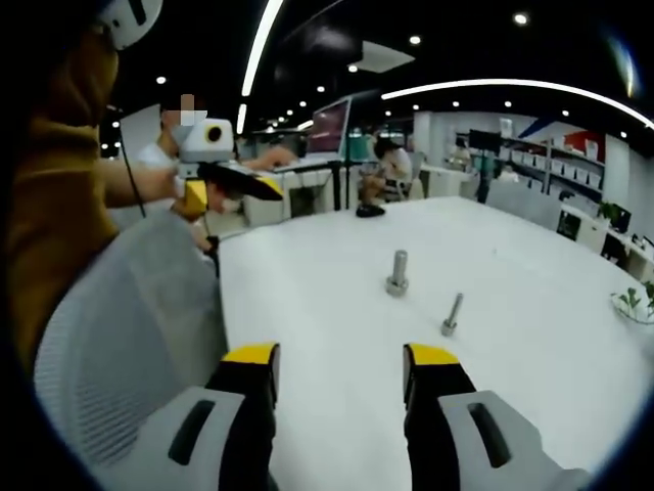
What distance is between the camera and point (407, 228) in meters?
0.58

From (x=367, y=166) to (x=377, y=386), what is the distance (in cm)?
229.8

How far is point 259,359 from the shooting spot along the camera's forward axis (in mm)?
87

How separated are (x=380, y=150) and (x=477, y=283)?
216.7 centimetres

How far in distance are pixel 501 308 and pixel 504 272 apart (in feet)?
0.45

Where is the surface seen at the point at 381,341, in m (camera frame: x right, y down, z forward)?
(0.057, 0.108, 0.239)

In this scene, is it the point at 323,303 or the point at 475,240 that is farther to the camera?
the point at 475,240

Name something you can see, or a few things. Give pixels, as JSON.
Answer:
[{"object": "lamp strip", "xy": [510, 82]}]

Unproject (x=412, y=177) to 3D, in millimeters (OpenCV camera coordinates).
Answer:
(869, -804, 2207)

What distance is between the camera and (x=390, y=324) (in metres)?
0.26

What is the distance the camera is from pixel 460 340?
222mm

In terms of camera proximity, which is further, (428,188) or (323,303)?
(428,188)

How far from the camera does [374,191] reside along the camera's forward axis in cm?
224.9

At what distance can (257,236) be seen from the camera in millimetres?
547

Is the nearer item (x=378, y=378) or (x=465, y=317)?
(x=378, y=378)

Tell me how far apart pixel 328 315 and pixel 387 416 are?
0.16 meters

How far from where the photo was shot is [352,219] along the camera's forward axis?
0.66 meters

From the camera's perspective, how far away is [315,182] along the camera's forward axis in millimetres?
2095
